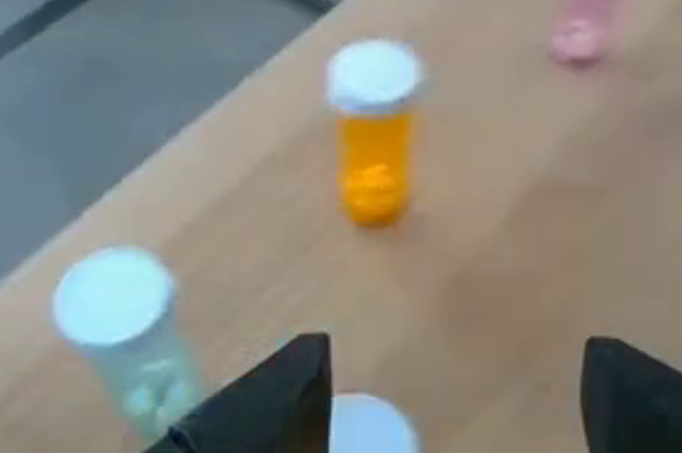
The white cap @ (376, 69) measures 27 mm across.
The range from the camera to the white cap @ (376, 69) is 230 mm.
